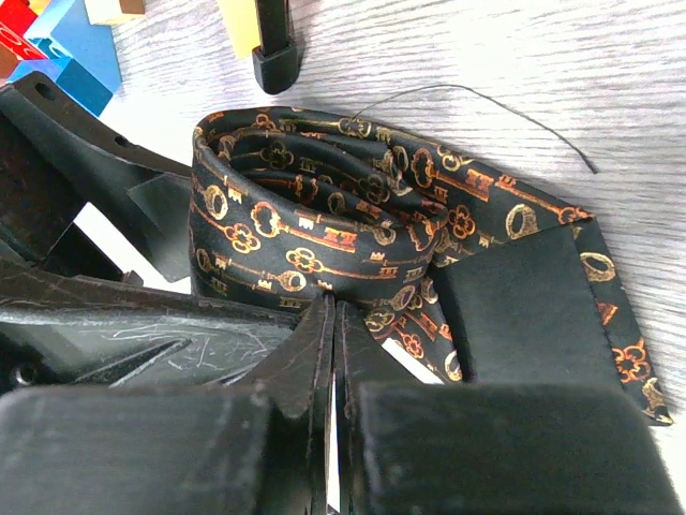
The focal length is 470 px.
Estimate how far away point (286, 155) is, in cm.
15.5
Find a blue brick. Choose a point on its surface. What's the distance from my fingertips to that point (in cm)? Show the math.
Where the fingertips would meet: pixel (333, 311), depth ≈ 14.9 cm
Blue brick: pixel (64, 70), depth ≈ 27.0 cm
Forward = object depth − fingertip depth = 27.0 − 14.9 = 12.1 cm
Right of the fingertips ≈ -16.1 cm
Down from the fingertips ≈ -12.8 cm
Total distance = √(forward² + right² + down²) = √(12.1² + (-16.1)² + (-12.8)²) = 23.9 cm
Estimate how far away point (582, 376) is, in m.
0.127
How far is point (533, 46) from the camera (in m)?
0.114
